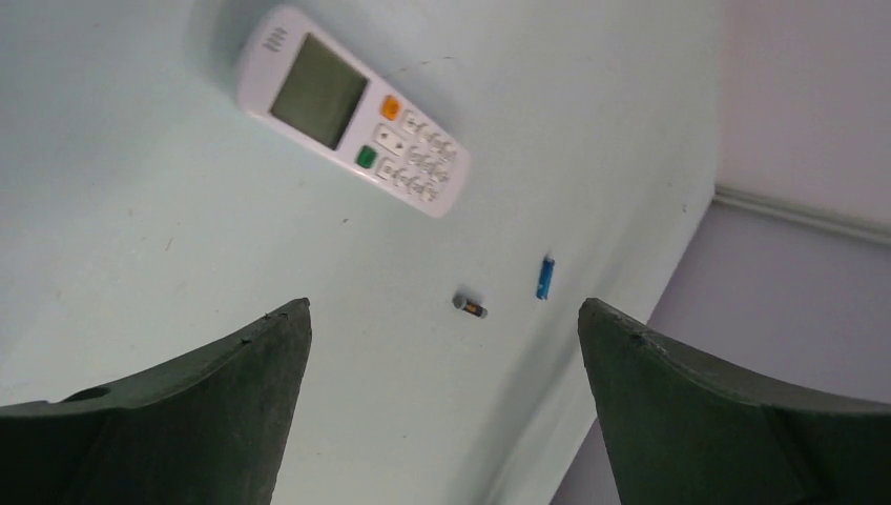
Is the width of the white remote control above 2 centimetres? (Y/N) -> Y
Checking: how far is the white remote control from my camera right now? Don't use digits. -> nineteen centimetres
